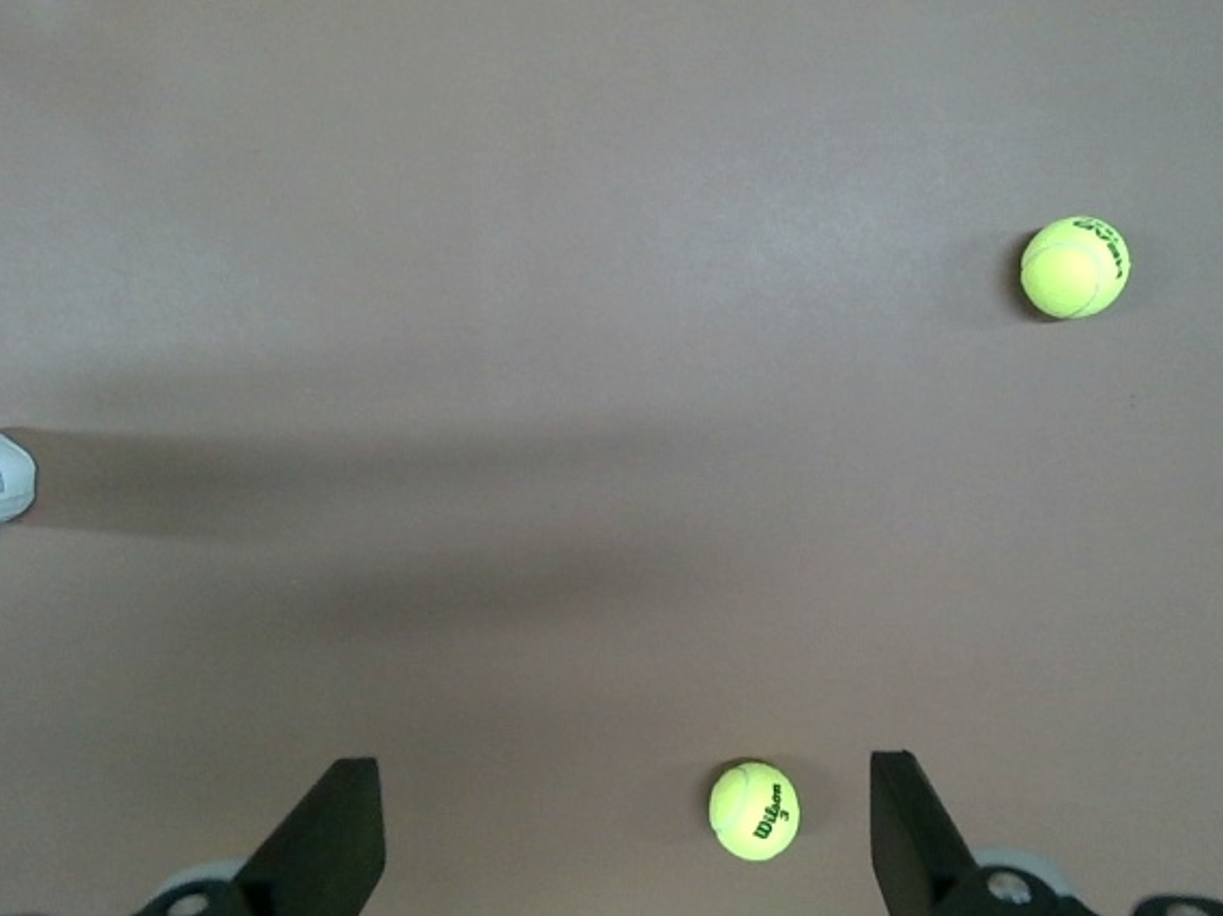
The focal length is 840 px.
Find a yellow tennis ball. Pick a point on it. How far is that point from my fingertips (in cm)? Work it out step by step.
Where the fingertips would meet: at (627, 766), depth ≈ 16.4 cm
Yellow tennis ball: at (755, 811), depth ≈ 60.9 cm
Ahead = object depth - fingertip depth = 60.9 - 16.4 = 44.5 cm
Right of the fingertips ≈ 6.4 cm
Down from the fingertips ≈ 19.6 cm
Straight-line distance = sqrt(ahead^2 + right^2 + down^2) = sqrt(44.5^2 + 6.4^2 + 19.6^2) = 49.0 cm
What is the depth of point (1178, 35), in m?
0.556
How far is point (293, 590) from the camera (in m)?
0.636
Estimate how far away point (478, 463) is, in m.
0.616
